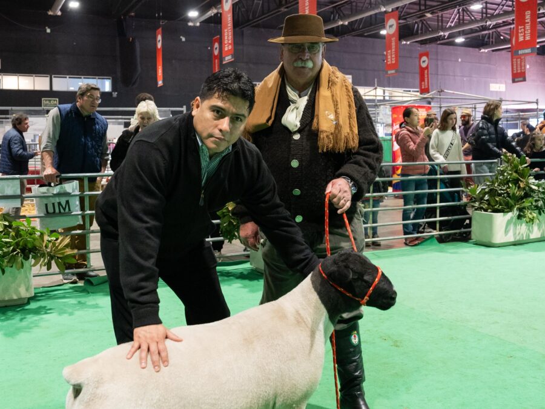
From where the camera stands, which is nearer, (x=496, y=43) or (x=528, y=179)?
(x=528, y=179)

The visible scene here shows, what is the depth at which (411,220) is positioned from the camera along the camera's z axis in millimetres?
6563

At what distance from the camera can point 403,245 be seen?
6856mm

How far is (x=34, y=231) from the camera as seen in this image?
4201mm

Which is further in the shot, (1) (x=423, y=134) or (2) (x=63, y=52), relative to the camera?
(2) (x=63, y=52)

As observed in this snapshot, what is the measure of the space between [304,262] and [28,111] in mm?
16945

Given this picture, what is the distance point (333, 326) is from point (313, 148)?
2.69 feet

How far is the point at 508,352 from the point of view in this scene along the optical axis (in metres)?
3.11

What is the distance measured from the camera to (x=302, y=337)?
5.47 ft

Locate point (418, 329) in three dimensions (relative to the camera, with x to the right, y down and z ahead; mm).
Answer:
(995, 853, 3552)

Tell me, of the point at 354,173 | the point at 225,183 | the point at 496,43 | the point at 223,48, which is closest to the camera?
the point at 225,183

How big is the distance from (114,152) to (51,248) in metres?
0.95

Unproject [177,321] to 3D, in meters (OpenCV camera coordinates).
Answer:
(-0.69, 0.85, 3.77)

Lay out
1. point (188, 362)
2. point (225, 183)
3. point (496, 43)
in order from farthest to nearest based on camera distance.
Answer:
point (496, 43) → point (225, 183) → point (188, 362)

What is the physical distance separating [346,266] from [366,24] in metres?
21.9

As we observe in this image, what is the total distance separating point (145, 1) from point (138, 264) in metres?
17.6

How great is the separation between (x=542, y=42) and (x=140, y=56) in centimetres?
1963

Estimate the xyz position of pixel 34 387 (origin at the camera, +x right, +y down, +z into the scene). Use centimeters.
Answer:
(-124, 95, 271)

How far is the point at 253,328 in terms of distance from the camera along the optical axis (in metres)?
1.62

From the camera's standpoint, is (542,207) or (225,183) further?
(542,207)

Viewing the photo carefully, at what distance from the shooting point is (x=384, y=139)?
11447mm

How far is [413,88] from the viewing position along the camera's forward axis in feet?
78.9

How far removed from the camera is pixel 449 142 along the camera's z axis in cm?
699
